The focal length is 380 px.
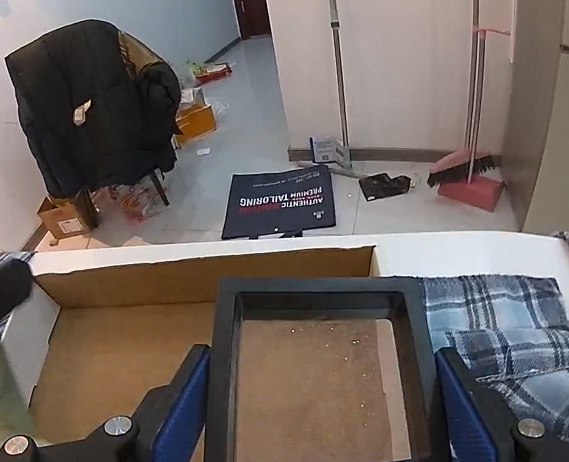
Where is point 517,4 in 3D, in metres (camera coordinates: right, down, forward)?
(0.796, -0.827, 0.972)

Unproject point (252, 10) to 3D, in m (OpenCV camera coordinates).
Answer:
(-0.402, -2.412, 3.634)

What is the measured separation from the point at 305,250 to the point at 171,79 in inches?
48.16

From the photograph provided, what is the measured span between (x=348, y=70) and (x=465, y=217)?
28.34 inches

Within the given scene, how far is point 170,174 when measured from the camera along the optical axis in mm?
1868

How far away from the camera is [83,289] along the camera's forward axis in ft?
0.76

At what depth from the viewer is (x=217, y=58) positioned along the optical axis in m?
3.44

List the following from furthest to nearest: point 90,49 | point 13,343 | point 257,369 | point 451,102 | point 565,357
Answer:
point 451,102, point 90,49, point 13,343, point 565,357, point 257,369

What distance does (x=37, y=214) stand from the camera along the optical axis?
60.82 inches

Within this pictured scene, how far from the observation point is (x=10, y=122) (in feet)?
4.75

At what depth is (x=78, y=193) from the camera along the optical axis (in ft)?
4.67

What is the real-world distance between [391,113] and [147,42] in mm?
1987

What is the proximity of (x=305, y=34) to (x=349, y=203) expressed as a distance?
689 millimetres

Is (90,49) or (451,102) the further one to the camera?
(451,102)

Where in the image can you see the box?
(212, 273)

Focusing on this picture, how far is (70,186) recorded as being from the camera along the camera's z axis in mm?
1353

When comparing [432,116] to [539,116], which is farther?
[432,116]

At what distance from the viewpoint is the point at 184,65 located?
287.7 centimetres
